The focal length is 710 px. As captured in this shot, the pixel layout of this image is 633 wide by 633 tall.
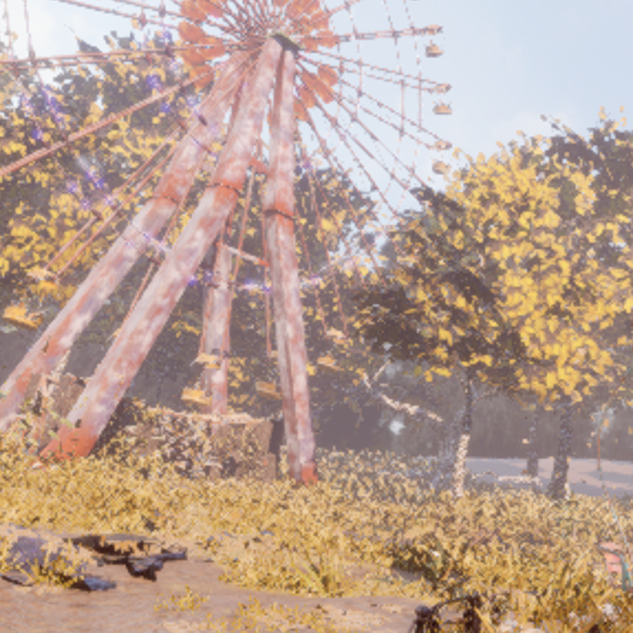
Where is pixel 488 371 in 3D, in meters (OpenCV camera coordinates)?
(10.44, 3.04, 42.97)

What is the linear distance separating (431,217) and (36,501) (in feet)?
80.1

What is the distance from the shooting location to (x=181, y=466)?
1498 inches

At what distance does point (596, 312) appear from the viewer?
1477 inches

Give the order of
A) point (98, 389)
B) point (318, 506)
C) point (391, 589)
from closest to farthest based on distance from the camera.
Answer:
point (391, 589), point (98, 389), point (318, 506)

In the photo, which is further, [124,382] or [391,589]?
[124,382]

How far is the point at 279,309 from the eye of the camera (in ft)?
143

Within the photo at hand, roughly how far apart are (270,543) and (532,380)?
24183 millimetres

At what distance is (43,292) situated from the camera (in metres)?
47.3

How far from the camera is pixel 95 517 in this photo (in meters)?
19.5

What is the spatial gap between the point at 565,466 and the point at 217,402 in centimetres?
2514

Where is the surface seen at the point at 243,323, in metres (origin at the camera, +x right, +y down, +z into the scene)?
(-7.06, 0.00, 75.82)

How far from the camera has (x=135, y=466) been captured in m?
35.5

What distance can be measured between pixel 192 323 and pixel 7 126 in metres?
32.5

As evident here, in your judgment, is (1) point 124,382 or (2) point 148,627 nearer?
(2) point 148,627

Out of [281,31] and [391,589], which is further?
[281,31]

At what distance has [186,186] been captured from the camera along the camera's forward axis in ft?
149

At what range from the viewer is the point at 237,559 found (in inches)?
673

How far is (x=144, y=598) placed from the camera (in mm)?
12510

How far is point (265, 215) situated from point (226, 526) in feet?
84.0

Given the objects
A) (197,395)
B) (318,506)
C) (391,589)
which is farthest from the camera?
(197,395)

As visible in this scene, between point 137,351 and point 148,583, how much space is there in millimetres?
22808

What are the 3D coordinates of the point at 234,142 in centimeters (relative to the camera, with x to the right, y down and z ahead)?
(-472, -1039, 4123)
